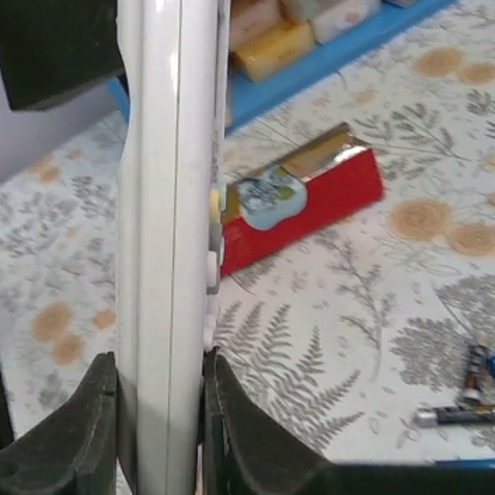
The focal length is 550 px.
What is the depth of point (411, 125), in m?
0.44
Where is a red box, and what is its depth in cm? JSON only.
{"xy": [324, 181], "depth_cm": 39.1}
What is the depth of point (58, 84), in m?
0.19
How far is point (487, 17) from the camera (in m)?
0.48
